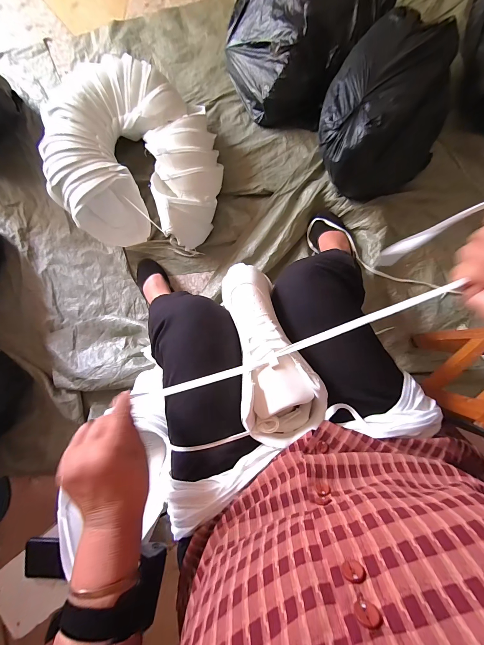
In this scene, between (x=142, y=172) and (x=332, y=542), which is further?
(x=142, y=172)

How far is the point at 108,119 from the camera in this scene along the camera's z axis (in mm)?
758

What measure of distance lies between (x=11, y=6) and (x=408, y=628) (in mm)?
1788

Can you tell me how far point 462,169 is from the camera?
33.72 inches

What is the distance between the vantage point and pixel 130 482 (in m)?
0.283

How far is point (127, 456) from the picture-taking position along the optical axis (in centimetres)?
28.4

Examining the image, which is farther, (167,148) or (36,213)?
(36,213)

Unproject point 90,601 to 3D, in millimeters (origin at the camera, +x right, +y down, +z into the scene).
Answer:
(-136, 252, 249)

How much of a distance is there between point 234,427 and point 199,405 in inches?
2.05

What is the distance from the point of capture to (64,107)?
0.725m

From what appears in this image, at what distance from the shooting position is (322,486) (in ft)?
0.843

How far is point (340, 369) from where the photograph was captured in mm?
349

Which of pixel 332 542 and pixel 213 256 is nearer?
pixel 332 542

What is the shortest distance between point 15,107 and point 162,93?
511 mm

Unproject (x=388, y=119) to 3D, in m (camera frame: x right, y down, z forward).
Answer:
(0.321, -0.446, 0.607)

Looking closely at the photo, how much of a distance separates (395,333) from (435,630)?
75.8 cm

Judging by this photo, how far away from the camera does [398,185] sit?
785mm

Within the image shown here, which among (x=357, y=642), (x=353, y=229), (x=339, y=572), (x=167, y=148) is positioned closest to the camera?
(x=357, y=642)

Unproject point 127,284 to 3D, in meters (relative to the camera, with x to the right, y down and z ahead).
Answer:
(-0.356, -0.119, 0.861)

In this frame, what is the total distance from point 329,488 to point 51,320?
3.015 feet

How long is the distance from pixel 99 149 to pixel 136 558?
90.0 centimetres

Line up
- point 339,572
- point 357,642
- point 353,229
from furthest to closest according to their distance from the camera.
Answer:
point 353,229
point 339,572
point 357,642

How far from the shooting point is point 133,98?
751mm
